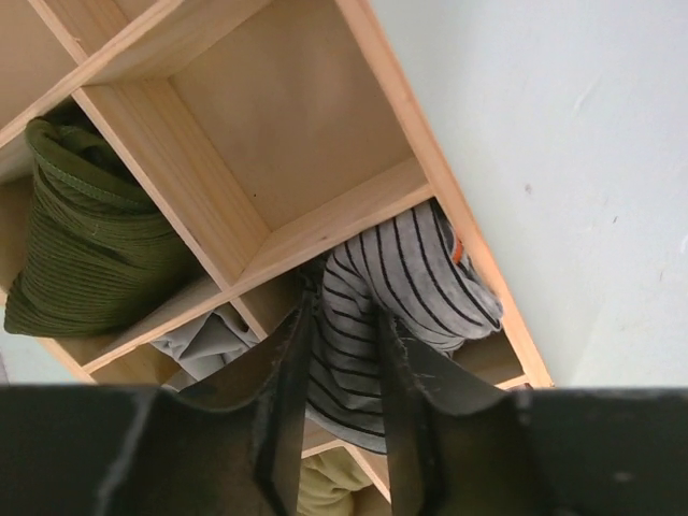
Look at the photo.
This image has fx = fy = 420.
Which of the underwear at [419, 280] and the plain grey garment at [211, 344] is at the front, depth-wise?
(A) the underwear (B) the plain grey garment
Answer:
(A)
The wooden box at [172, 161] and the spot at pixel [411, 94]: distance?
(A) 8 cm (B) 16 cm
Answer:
(A)
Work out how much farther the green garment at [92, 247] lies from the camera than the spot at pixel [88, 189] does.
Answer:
2 cm
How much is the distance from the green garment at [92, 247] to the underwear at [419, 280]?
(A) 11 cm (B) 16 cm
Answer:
(A)
